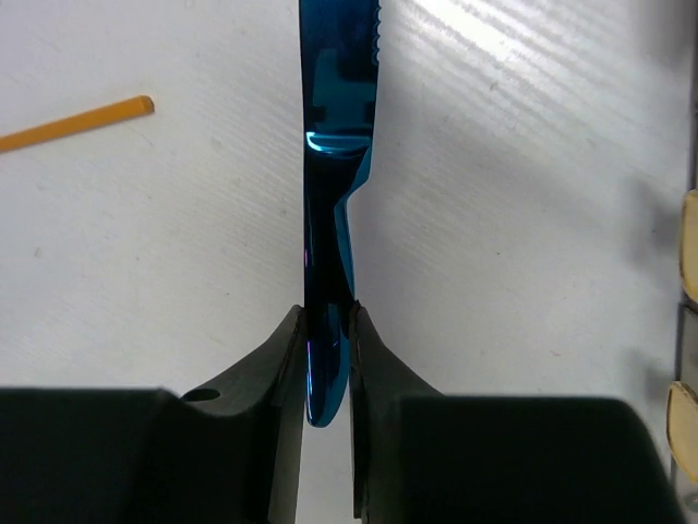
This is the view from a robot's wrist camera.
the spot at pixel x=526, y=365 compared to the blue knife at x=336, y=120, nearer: The blue knife at x=336, y=120
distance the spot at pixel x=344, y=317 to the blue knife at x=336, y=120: 61 mm
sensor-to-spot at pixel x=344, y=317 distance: 139 mm
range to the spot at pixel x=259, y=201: 191 mm
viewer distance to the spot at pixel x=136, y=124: 185 mm
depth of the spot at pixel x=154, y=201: 199 mm
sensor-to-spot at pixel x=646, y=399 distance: 201 mm
